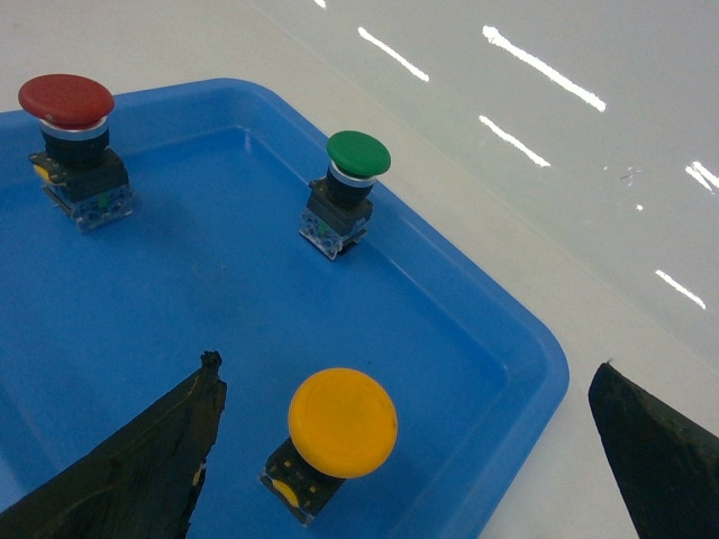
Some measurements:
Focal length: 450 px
### What horizontal direction, left or right, takes the yellow button at <343, 416> to the red button at <71, 101> in this picture? Return JSON.
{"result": "left"}

### In terms of width, is the yellow button at <343, 416> smaller than 0.64 inches? Return JSON.
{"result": false}

### The green button at <357, 154> stays where it is. Does the red button at <71, 101> need to be moved left or right to reach it? Return JSON.
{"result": "right"}

### Up or down in the image: which way must the yellow button at <343, 416> move to reach the red button at <71, 101>? Return JSON.
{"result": "up"}

### Seen from the camera, does the green button at <357, 154> appear closer or farther than the yellow button at <343, 416>? Return JSON.
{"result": "farther"}

